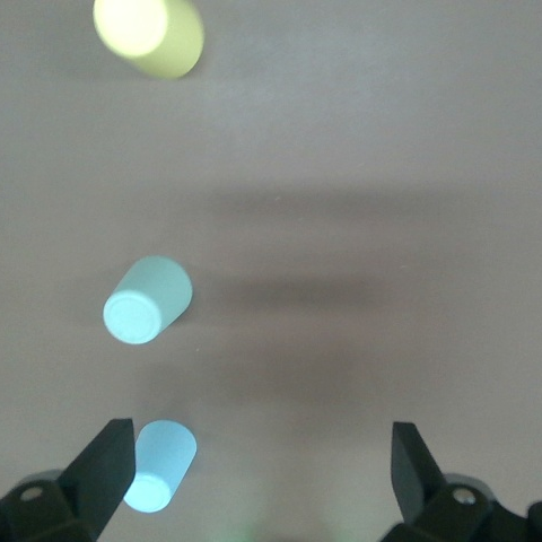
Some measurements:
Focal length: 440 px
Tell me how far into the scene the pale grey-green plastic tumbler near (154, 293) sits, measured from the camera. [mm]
418 millimetres

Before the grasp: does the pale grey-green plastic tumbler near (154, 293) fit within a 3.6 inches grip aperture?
yes

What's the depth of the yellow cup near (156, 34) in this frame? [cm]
33.6 centimetres

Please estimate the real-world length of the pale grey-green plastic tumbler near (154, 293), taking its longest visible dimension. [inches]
3.9 inches

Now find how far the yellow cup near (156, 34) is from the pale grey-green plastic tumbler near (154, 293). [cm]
22.2 centimetres

